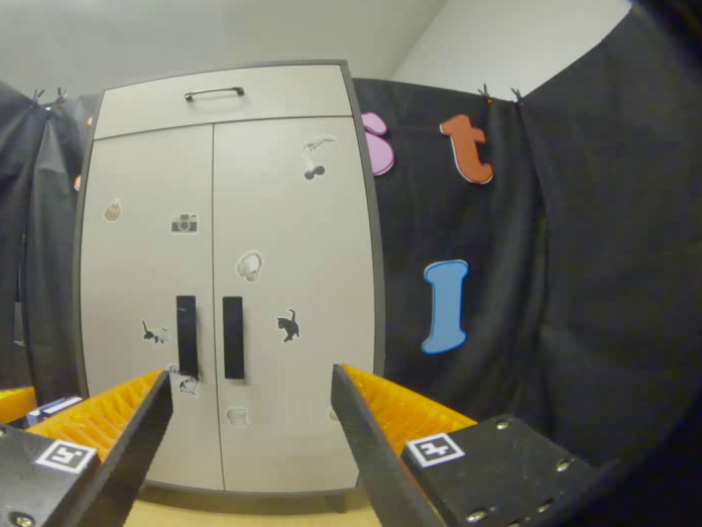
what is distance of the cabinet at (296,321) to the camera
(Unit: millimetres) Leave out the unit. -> 497
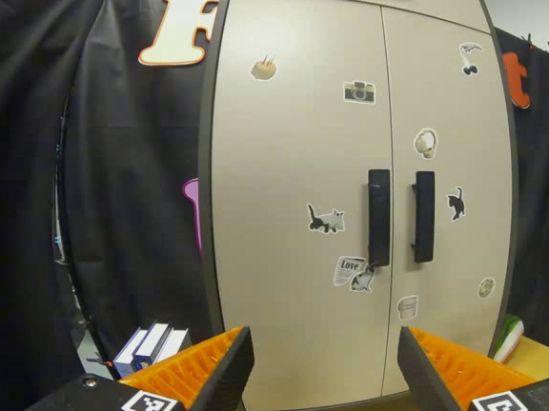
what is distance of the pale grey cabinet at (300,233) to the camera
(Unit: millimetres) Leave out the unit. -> 395
